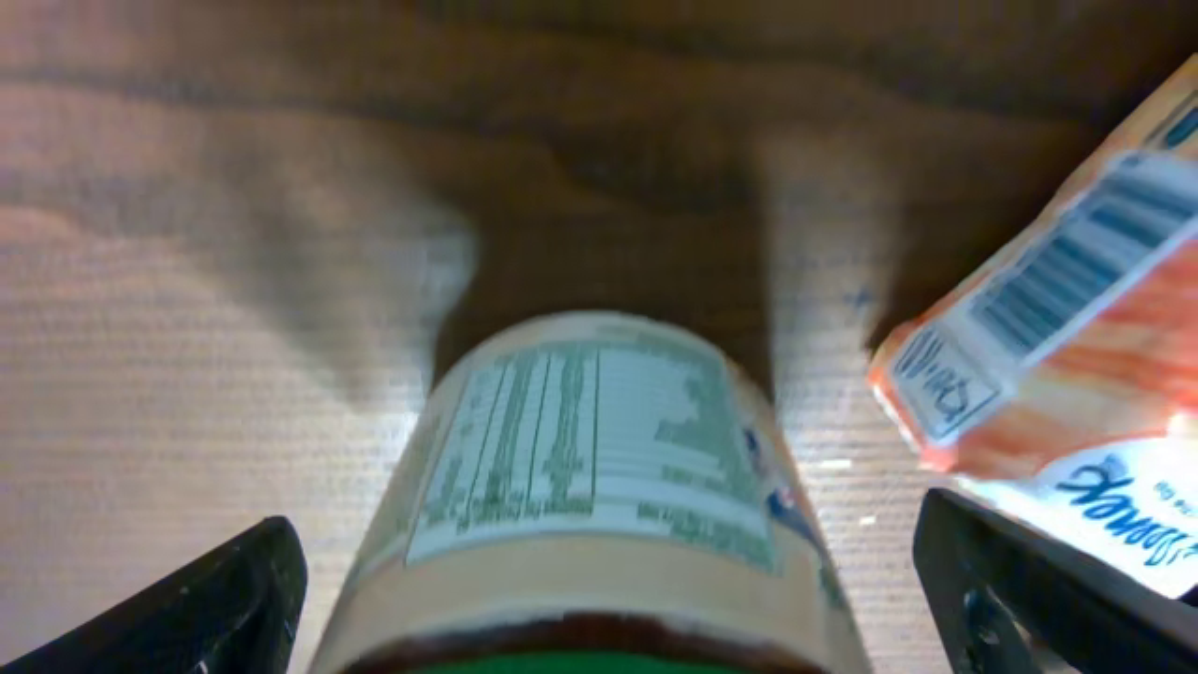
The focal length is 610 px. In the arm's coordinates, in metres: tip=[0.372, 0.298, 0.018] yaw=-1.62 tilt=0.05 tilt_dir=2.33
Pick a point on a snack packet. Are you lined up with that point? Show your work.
Snack packet: pixel (1034, 382)
Going straight down, the gripper lands at: (598, 452)
Gap right in the image ≈ 0.056 m
Gap up in the image ≈ 0.033 m
Image right, in the arm's axes = (cos(yaw), sin(yaw)) = (cos(-1.62), sin(-1.62)) = (-0.049, -0.999)
Image up, in the arm's axes = (-sin(yaw), cos(yaw)) = (0.999, -0.049)
Move = gap right × image right + gap up × image up = 0.056 × (-0.049, -0.999) + 0.033 × (0.999, -0.049) = (0.030, -0.058) m
New position = tip + move = (0.372, 0.298) + (0.030, -0.058) = (0.402, 0.240) m
Length of the move = √(0.030² + (-0.058)²) = 0.065 m
Lined up (within 0.02 m)? 0.065 ≥ 0.02, so no
